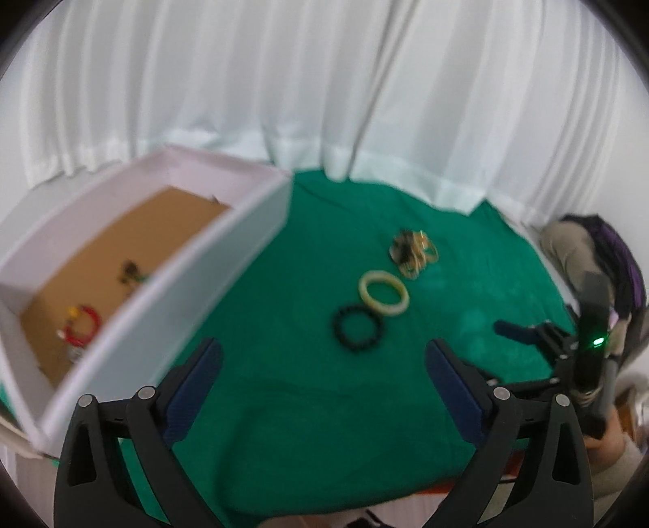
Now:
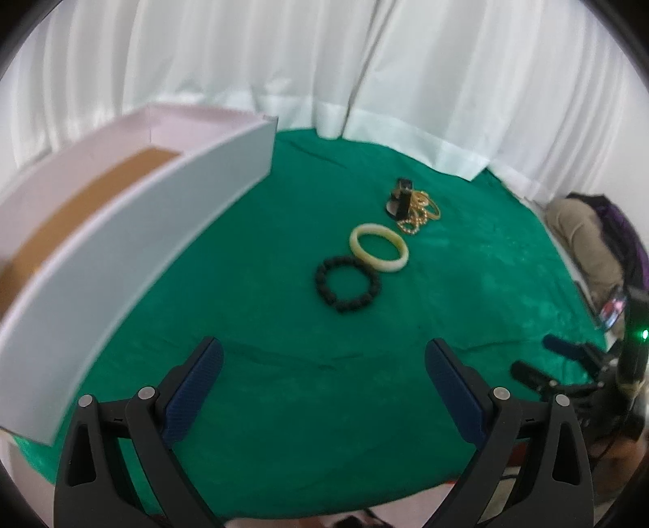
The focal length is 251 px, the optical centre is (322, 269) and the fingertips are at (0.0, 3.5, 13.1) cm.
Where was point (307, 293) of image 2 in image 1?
[325, 337]
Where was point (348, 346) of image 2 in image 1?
[360, 379]
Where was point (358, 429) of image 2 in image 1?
[369, 441]
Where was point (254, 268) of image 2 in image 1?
[280, 316]
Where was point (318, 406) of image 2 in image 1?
[339, 425]
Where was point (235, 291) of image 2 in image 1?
[266, 337]
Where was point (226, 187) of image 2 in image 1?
[252, 242]
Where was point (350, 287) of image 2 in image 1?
[361, 330]
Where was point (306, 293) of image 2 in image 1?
[324, 337]
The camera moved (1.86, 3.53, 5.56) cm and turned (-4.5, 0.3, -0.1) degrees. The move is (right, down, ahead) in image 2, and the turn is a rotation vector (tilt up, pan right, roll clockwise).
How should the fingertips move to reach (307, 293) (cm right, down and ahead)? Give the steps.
In image 1: (325, 337)
Lens distortion: too large to triangulate
Depth by eye ~ 24.6 cm
Right of the camera = (x - centre x) * depth / focal length = (307 - 322) * 24.6 / 251 = -1.5 cm
Down from the camera = (y - centre y) * depth / focal length = (293 - 269) * 24.6 / 251 = 2.4 cm
Offset = (right, down, depth) - fingertips = (-1.5, 2.4, 24.6) - (0.0, 3.5, 13.1) = (-1.5, -1.1, 11.5) cm
If I closed now, would that point be between the fingertips? no
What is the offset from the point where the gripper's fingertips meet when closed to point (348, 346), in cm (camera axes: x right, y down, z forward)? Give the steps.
In image 1: (360, 379)
Lens distortion: too large to triangulate
Depth by eye ~ 21.4 cm
Right of the camera ~ 2.3 cm
Down from the camera ~ 6.8 cm
Offset = (right, down, depth) - fingertips = (2.3, 6.8, 21.4) - (0.0, 3.5, 13.1) = (2.3, 3.3, 8.3) cm
If I closed now, would that point be between the fingertips? no
